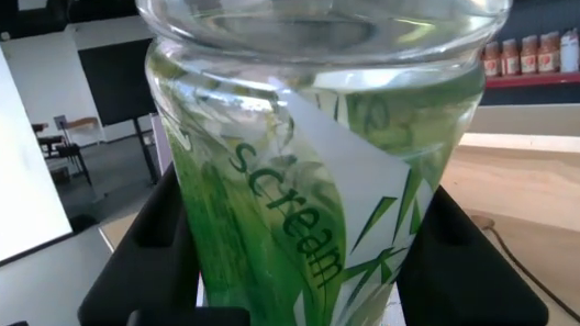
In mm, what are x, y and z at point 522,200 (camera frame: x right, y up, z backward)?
(320, -51, -515)

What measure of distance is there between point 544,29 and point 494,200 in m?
1.916

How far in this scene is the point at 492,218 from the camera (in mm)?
538

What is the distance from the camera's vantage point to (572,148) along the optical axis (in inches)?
17.54

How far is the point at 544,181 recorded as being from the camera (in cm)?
48.3

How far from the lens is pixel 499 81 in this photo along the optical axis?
1946 millimetres

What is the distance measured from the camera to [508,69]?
1.929m

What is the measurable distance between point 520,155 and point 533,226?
9.7 centimetres

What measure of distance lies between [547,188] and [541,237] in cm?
6.5

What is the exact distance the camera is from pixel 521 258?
437 millimetres

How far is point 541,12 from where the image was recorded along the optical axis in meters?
1.933

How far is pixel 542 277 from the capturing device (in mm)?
401

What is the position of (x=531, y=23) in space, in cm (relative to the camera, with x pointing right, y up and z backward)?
(129.7, 75.5, -198.2)

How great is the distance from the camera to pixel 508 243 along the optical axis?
0.470 m

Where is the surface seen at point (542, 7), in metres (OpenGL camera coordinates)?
(1.314, 0.818, -1.921)
